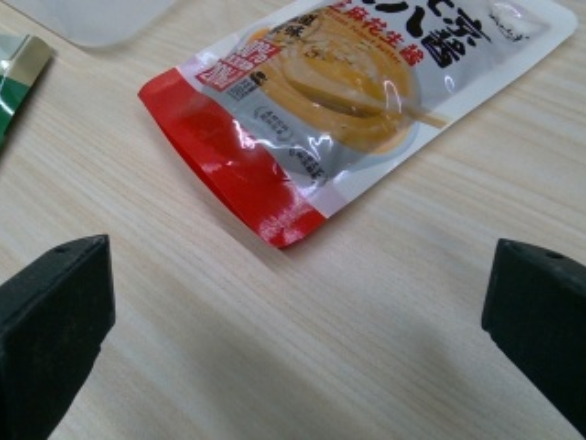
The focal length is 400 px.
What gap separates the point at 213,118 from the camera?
13.9cm

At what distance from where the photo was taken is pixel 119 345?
11.6 centimetres

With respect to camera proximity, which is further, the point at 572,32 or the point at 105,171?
the point at 572,32

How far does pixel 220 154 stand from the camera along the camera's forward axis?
0.433ft

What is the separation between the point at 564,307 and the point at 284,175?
0.082 meters

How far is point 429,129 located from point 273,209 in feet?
0.217

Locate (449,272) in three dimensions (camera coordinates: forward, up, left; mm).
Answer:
(126, -16, -48)

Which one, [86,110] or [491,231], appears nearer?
[491,231]

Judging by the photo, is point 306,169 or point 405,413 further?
point 306,169

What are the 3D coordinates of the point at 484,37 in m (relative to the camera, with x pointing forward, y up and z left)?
(0.165, 0.073, -0.076)

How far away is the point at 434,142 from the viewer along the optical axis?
150 millimetres

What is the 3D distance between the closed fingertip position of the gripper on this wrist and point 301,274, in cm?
1.8

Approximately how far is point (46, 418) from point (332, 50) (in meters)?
0.142

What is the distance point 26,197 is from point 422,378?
0.489 feet

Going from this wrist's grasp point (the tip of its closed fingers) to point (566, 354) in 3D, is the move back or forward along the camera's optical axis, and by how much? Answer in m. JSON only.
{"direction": "back", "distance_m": 0.040}

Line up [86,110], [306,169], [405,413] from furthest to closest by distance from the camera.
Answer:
1. [86,110]
2. [306,169]
3. [405,413]

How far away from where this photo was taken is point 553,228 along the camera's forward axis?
0.437 ft

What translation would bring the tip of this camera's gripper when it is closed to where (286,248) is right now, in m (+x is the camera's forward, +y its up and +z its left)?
(0.018, -0.003, 0.001)

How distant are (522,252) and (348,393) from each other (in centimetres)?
5.8

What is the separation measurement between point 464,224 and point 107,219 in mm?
122

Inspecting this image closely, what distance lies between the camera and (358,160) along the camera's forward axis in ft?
0.453

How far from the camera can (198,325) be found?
11.9cm

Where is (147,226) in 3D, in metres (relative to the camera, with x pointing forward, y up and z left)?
(0.136, -0.002, 0.051)

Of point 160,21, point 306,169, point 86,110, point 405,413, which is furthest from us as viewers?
point 160,21

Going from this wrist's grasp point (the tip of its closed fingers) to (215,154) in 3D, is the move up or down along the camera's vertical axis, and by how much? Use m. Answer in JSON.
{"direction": "up", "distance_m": 0.028}

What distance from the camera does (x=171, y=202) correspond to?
140 mm

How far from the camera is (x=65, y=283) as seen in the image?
6.5cm
